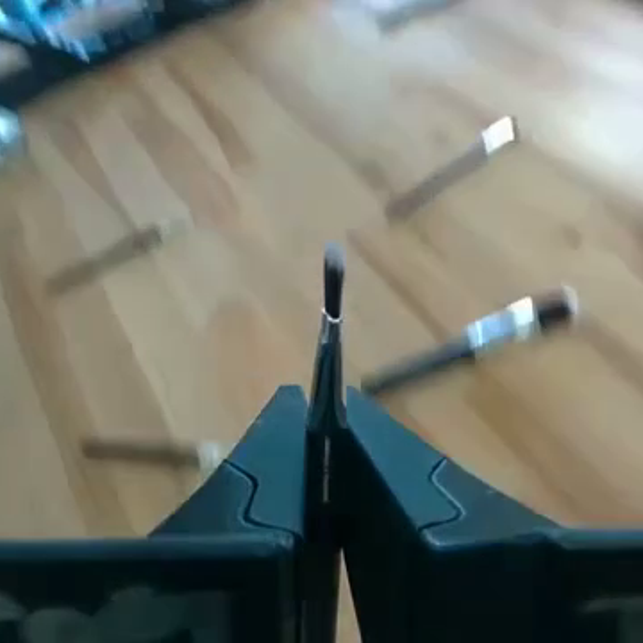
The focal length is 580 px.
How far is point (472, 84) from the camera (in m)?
0.523
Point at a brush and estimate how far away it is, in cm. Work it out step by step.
Position in the image: (531, 315)
Endpoints: (363, 381), (575, 300)
Span in pixels = sqrt((575 - 363)^2 + (381 - 300)^2) = 227 px
True span ≈ 14.7 cm
Distance = focal length * true span / span in pixels = 580 * 14.7 / 227 = 37.6 cm
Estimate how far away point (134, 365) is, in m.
0.417
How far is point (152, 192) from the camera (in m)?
0.529
